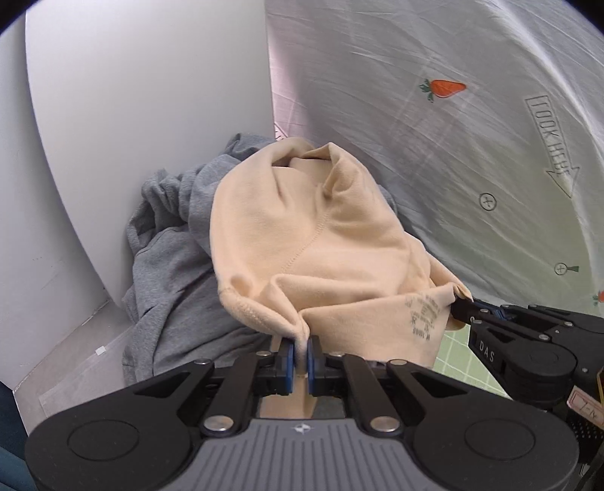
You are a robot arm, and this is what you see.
> What's the distance from my viewpoint to the point at [414, 126]? No need to be exact.
The distance from the camera to the point at [414, 126] is 36 cm.
> What's the distance from my viewpoint to the point at [280, 254]? No need to be exact.
The distance from the camera to the point at [280, 254] is 19 cm.
> What's the distance from my viewpoint to the point at [495, 163]? No need to be exact.
The distance from the camera to the point at [495, 163] is 31 cm.
> What's the distance from my viewpoint to the point at [458, 172]? No need to be exact.
The distance from the camera to the point at [458, 172] is 35 cm.
